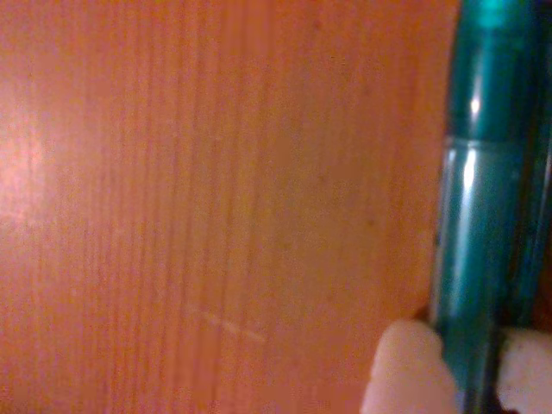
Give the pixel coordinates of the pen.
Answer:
(478,216)

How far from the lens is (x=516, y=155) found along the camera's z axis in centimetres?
4.9
